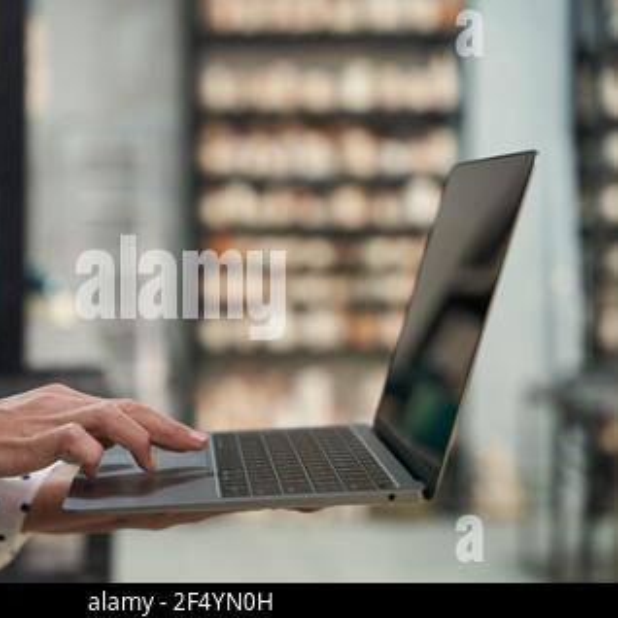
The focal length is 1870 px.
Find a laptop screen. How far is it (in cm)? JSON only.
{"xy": [449, 309], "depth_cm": 112.0}
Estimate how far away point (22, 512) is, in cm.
119.3
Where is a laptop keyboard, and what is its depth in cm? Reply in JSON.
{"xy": [296, 463], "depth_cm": 109.6}
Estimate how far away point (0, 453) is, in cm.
102.2
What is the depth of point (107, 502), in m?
1.049
